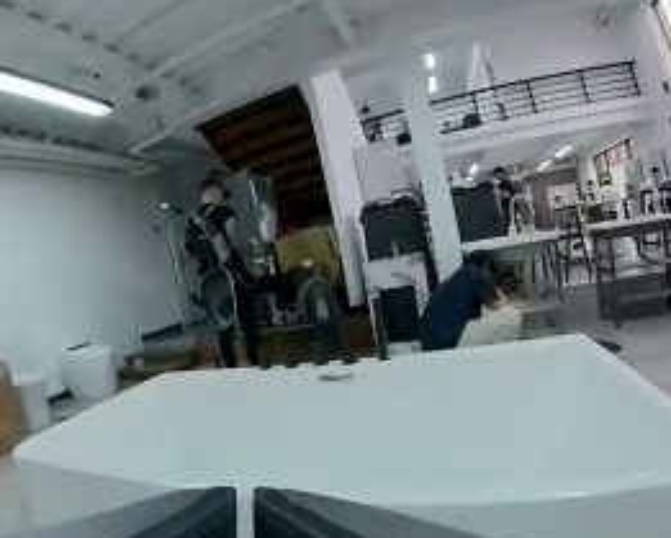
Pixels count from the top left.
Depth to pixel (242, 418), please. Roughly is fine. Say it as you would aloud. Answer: one hundred sixteen centimetres
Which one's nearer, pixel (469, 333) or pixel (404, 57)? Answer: pixel (469, 333)
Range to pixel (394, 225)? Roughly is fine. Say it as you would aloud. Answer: three hundred fifty-two centimetres
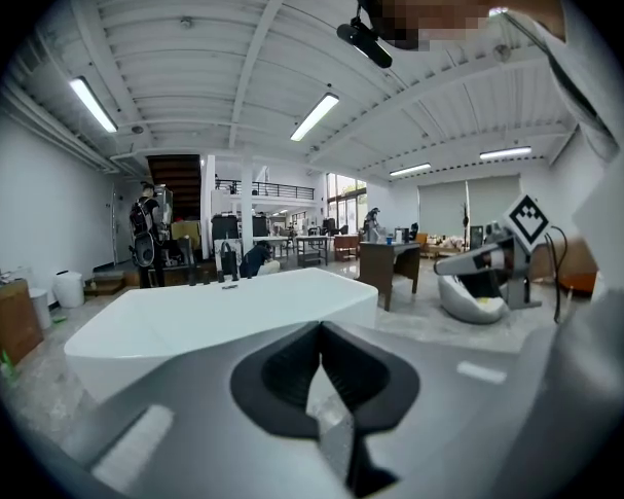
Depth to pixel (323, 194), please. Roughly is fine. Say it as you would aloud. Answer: four hundred ninety-four centimetres
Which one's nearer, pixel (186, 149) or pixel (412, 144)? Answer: pixel (186, 149)
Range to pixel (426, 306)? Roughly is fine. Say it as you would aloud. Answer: one hundred fifty-four centimetres
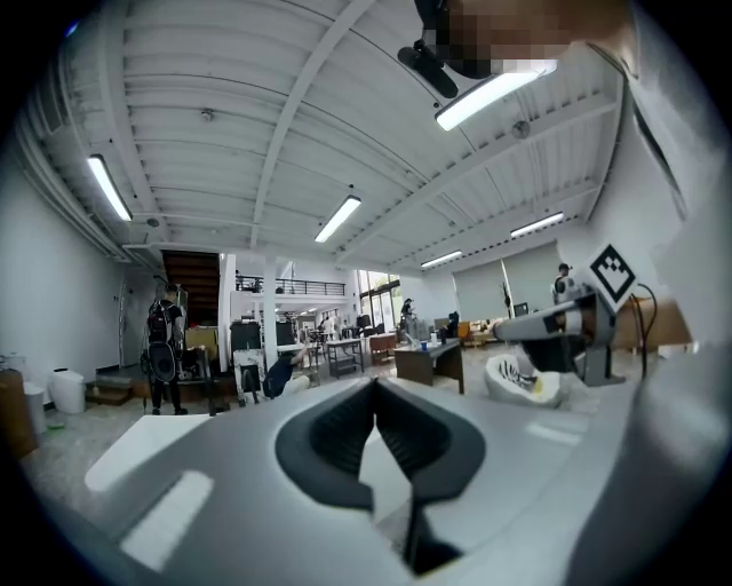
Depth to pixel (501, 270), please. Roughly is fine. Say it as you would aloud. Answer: four hundred thirty centimetres
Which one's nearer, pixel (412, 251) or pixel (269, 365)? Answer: pixel (269, 365)
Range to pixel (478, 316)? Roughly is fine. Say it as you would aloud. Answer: four hundred seventy-four centimetres
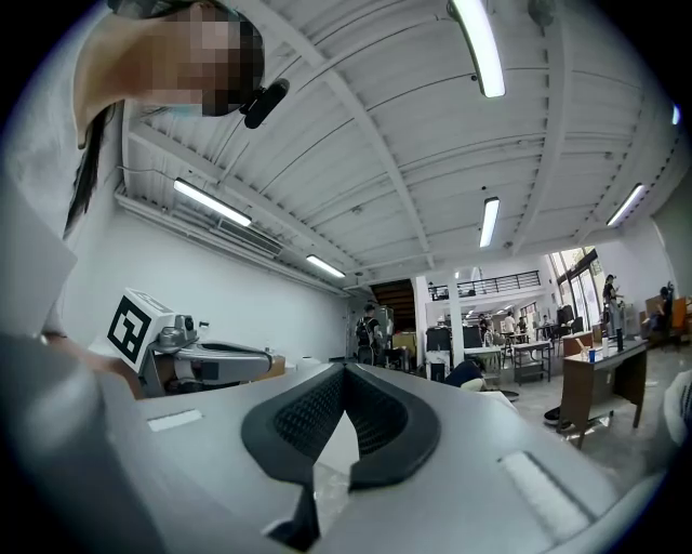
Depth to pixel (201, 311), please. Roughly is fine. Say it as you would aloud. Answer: two hundred thirty-five centimetres
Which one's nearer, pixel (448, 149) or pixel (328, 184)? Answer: pixel (448, 149)
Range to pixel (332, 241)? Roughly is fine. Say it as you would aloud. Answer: three hundred twelve centimetres
